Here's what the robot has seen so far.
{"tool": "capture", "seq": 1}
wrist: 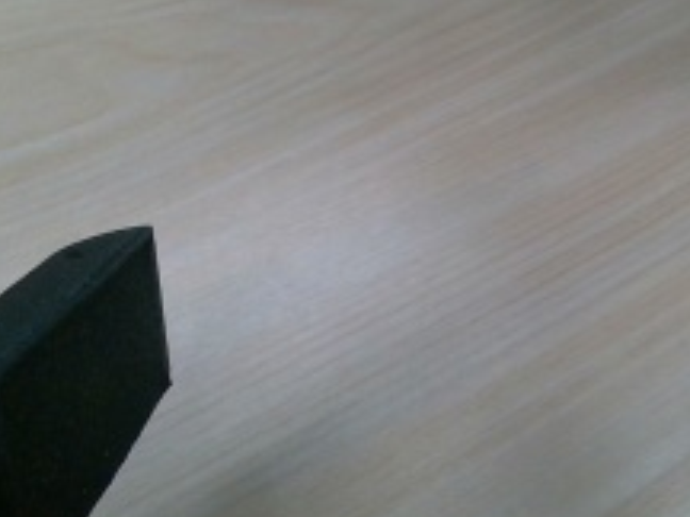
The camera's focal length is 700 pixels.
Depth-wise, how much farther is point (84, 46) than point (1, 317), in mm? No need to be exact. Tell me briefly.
Roughly 167 mm farther from the camera.
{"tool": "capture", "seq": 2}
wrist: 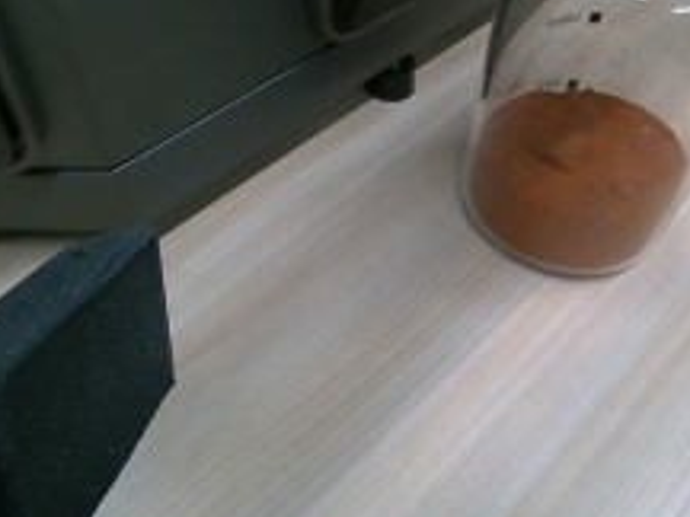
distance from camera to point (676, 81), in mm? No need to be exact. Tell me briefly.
It's about 132 mm away.
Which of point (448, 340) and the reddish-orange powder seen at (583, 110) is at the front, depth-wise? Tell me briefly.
Pretty sure it's the reddish-orange powder seen at (583, 110).
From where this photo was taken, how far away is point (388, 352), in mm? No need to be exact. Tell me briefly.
It's 180 mm away.
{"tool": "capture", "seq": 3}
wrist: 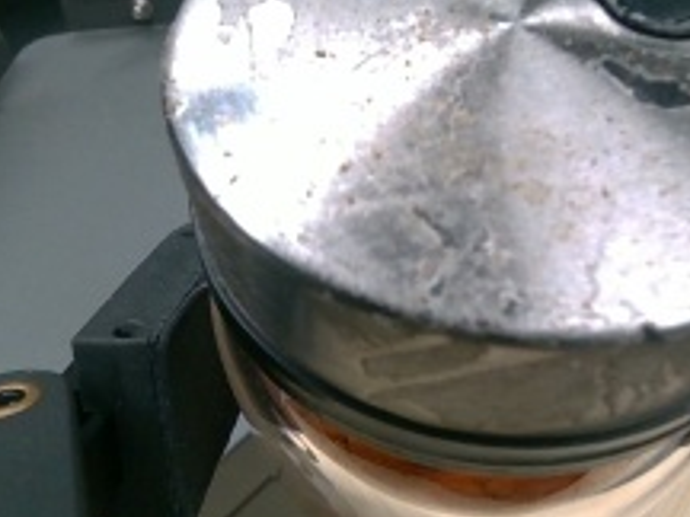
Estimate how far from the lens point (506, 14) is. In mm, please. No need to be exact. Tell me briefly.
Maybe 59 mm.
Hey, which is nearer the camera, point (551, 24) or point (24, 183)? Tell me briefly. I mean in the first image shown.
Point (24, 183) is in front.
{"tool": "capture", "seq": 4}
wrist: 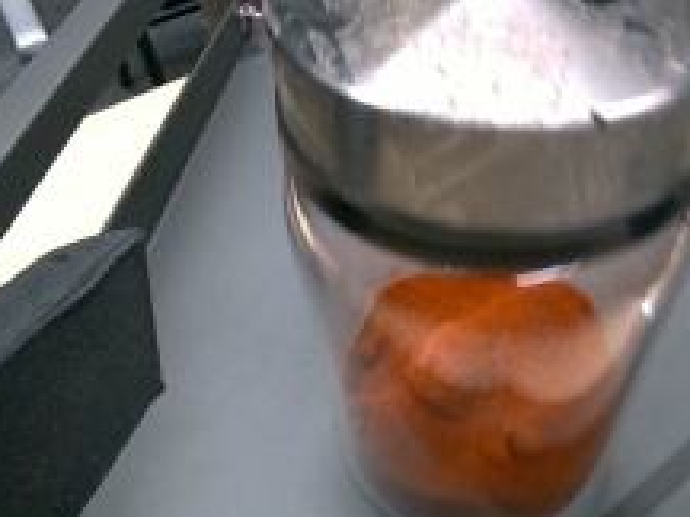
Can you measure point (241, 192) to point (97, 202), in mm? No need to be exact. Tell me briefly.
It comes to 204 mm.
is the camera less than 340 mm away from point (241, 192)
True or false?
true
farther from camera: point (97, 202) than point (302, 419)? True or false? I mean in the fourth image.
true
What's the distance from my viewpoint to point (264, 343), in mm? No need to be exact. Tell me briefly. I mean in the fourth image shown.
Its depth is about 199 mm.
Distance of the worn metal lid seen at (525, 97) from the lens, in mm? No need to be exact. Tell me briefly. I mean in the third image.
That's 54 mm.
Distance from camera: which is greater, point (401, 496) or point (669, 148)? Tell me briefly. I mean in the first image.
Point (669, 148) sits farther back.
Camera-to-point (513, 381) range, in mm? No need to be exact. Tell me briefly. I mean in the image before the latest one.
Estimated at 47 mm.
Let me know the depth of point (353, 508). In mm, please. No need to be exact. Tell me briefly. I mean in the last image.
166 mm, roughly.
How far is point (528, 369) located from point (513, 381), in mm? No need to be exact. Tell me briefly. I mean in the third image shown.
I get 2 mm.
